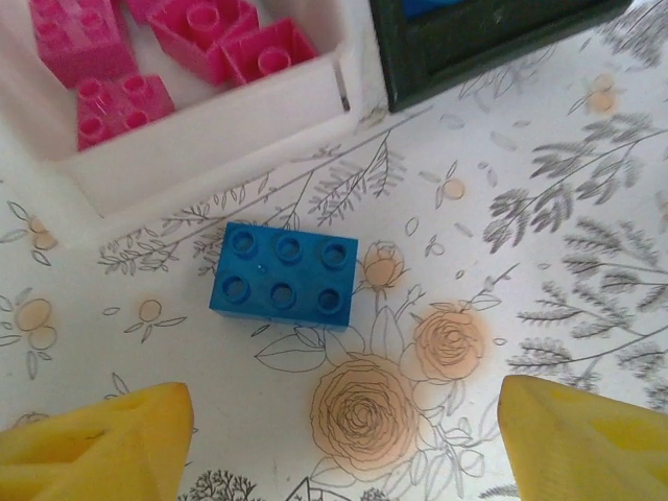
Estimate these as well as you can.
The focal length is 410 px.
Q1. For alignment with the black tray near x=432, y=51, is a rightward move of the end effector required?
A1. Yes.

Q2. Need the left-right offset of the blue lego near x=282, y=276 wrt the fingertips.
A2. 2 cm to the left.

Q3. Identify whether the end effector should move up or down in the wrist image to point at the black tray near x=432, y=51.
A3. Up.

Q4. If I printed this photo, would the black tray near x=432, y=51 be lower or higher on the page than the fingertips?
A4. Higher.

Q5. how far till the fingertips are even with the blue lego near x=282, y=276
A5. 5 cm.

